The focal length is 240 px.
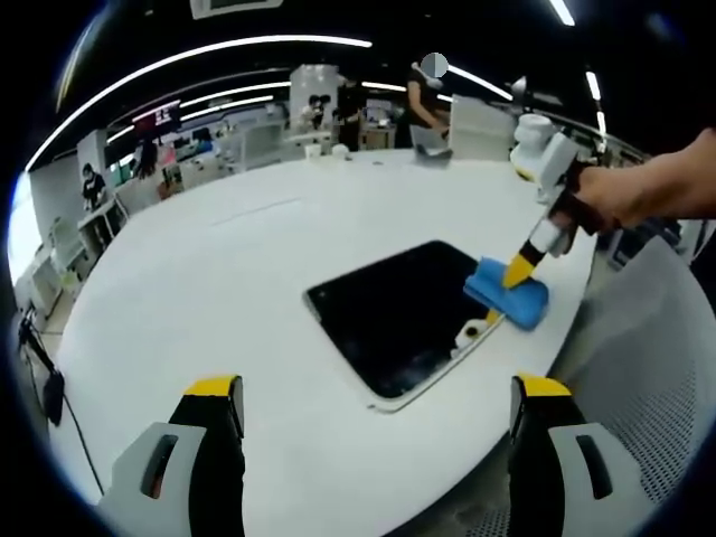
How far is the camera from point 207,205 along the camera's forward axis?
57.7 centimetres

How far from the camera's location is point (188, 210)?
21.94 inches

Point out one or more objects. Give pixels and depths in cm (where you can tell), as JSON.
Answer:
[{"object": "round white bench", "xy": [224, 291], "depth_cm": 27.0}, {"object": "dark rectangular mirror", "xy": [380, 313]}]

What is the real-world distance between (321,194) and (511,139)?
1571 millimetres

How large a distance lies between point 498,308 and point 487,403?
11.7cm

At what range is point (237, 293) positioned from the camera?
268 millimetres

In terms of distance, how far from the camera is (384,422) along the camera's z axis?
15.4cm

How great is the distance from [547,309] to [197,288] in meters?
0.480

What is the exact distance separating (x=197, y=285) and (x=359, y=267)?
0.239m

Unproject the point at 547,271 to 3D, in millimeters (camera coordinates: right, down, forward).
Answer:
(295, -4, 312)

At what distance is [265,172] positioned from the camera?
854mm

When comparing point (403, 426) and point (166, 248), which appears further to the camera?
point (166, 248)

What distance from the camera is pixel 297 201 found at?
53.0 cm

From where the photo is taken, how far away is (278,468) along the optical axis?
0.118 m

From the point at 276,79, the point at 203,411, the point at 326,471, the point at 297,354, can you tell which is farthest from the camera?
the point at 276,79

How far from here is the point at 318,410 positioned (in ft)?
0.527

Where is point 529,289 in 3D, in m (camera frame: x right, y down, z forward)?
(0.183, 0.018, 0.226)

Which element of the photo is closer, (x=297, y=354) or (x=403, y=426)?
(x=403, y=426)
